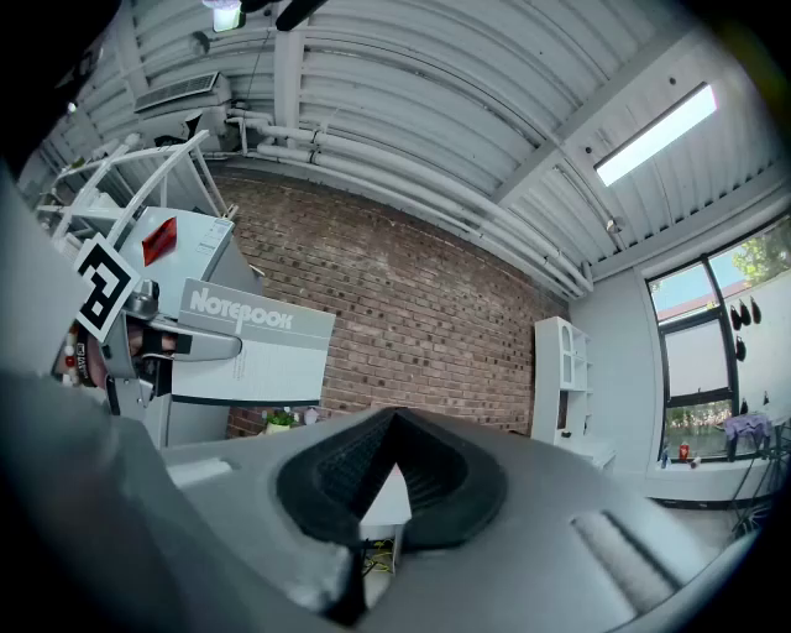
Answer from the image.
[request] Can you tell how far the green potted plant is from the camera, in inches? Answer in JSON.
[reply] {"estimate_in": 29.5}
